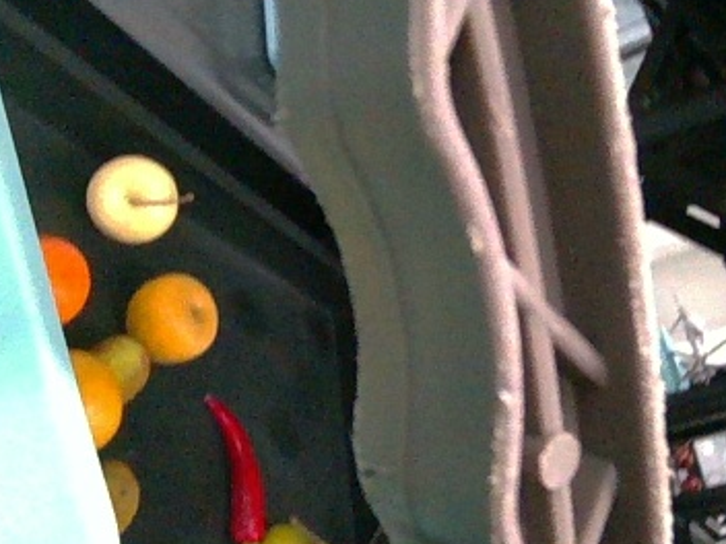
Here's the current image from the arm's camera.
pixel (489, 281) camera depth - 6.2 cm
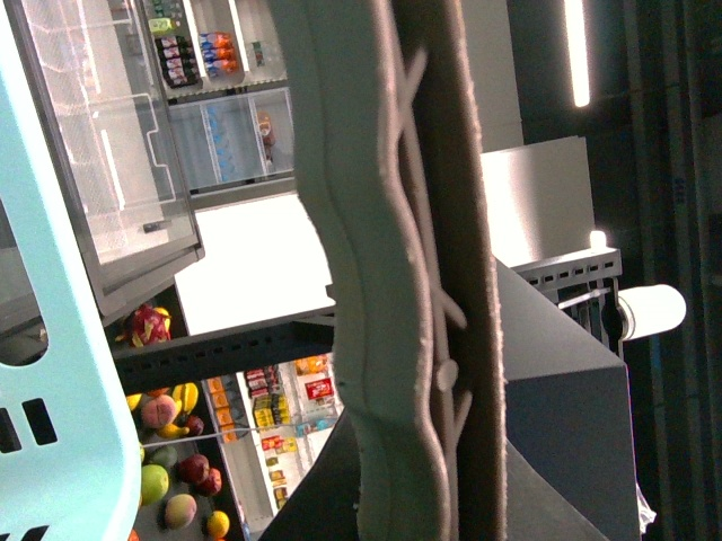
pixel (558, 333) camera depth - 29.2 cm
